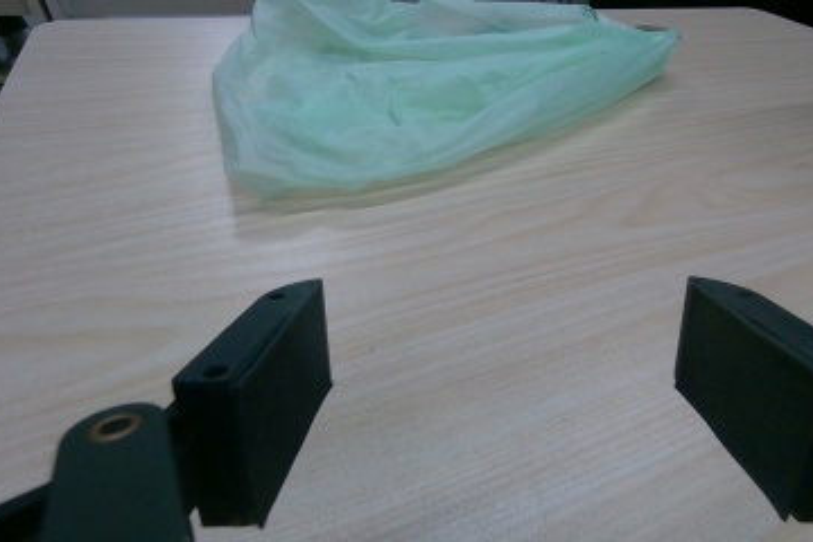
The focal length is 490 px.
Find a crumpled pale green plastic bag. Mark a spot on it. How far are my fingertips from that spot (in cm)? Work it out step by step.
Where the fingertips would meet: pixel (506, 303), depth ≈ 11.4 cm
Crumpled pale green plastic bag: pixel (427, 77), depth ≈ 30.1 cm
Forward = object depth − fingertip depth = 30.1 − 11.4 = 18.7 cm
Right of the fingertips ≈ -3.2 cm
Down from the fingertips ≈ -12.6 cm
Total distance = √(forward² + right² + down²) = √(18.7² + (-3.2)² + (-12.6)²) = 22.8 cm
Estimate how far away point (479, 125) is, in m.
0.276
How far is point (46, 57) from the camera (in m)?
0.320
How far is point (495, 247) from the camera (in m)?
0.224
